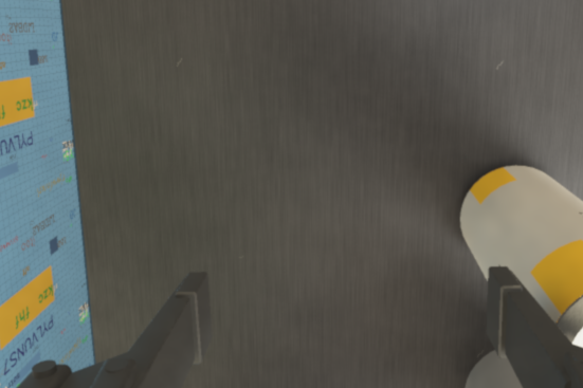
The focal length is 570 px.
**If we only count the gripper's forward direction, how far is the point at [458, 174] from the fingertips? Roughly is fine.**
About 5 in.

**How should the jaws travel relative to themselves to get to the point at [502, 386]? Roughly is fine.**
Right: 3 in; down: 3 in; forward: 3 in.

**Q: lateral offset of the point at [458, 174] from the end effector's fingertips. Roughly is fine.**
Right: 2 in.

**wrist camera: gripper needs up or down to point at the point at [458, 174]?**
Up.

